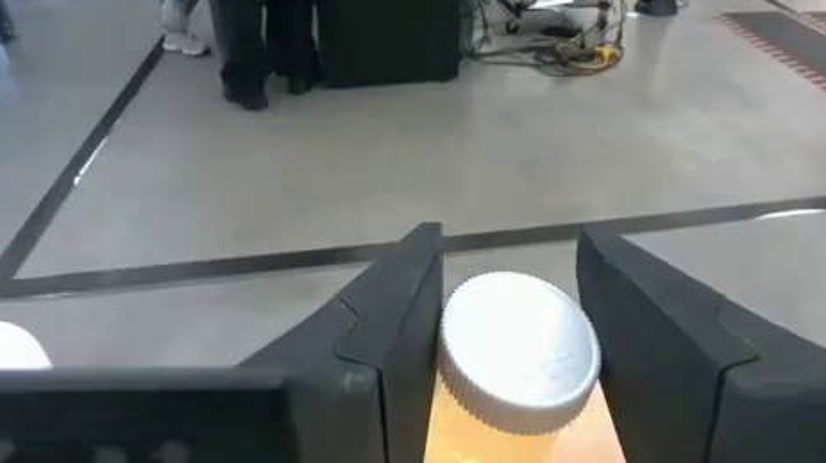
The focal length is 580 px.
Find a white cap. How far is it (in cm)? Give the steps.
Position in the image: (519, 354)
Edges: (444, 317), (590, 389)
Apparent size = √((590 − 444)² + (389 − 317)²) = 163 px
Real size ≈ 2.4 cm
Distance from the camera = focal length × real size / apparent size = 580 × 2.4 / 163 = 8.5 cm
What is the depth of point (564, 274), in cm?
159.5
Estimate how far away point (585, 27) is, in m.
3.009
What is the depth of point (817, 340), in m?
1.410
